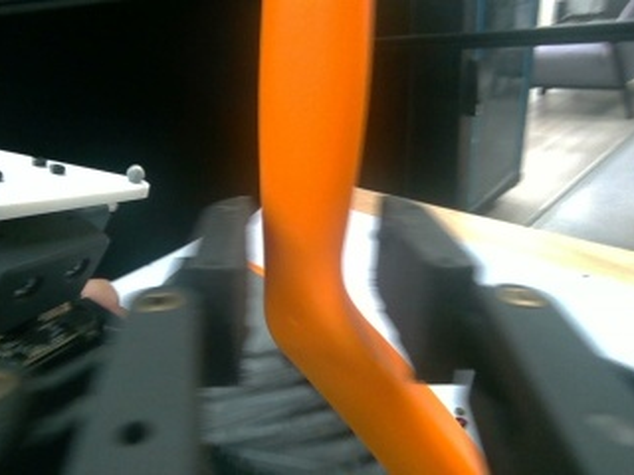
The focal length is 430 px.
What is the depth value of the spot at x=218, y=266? Its depth is about 7.5 cm.
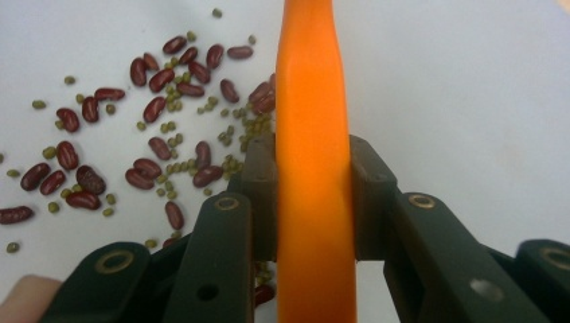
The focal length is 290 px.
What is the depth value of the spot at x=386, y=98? Its depth is about 18.6 cm.
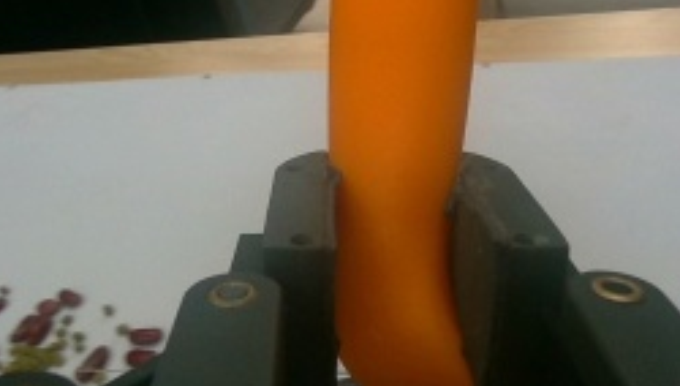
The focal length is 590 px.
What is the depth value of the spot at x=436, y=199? Its depth is about 9.2 cm.
